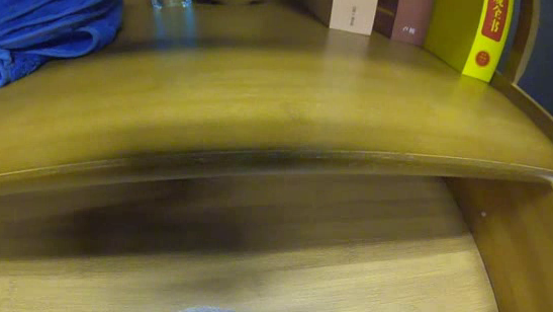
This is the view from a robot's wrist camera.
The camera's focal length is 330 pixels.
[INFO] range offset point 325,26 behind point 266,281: 7.6 cm
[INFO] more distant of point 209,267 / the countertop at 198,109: point 209,267
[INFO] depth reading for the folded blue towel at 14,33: 15.3 cm
